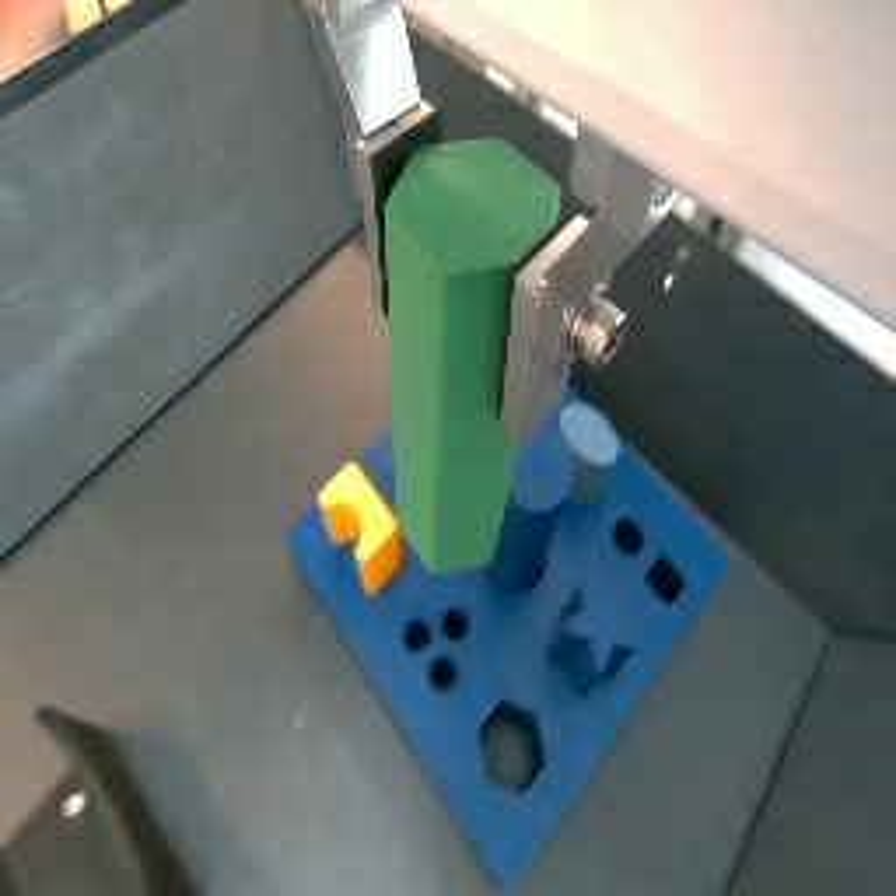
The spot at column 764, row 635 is 0 millimetres above the table.
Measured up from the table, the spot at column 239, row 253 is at 35 millimetres.
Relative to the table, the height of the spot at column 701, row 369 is 86 millimetres.
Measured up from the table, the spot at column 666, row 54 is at 381 millimetres.
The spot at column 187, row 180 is 80 millimetres above the table.
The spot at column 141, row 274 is 60 millimetres above the table.
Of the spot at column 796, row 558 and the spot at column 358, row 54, the spot at column 796, row 558 is lower.
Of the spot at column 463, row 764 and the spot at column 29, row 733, the spot at column 29, row 733 is lower.
